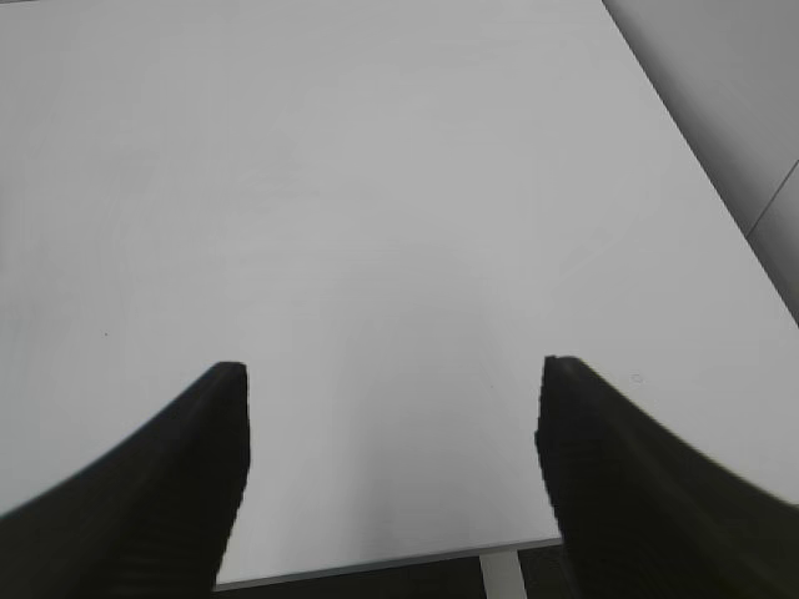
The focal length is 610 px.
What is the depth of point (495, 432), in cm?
35.9
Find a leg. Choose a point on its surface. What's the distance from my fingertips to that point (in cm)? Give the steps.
Where the fingertips would meet: at (396, 405), depth ≈ 12.1 cm
Leg: at (502, 577), depth ≈ 33.7 cm
Ahead = object depth - fingertip depth = 33.7 - 12.1 = 21.6 cm
Right of the fingertips ≈ 5.6 cm
Down from the fingertips ≈ 13.9 cm
Distance = √(ahead² + right² + down²) = √(21.6² + 5.6² + 13.9²) = 26.3 cm
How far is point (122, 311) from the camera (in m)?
0.405
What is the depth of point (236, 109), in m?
0.527
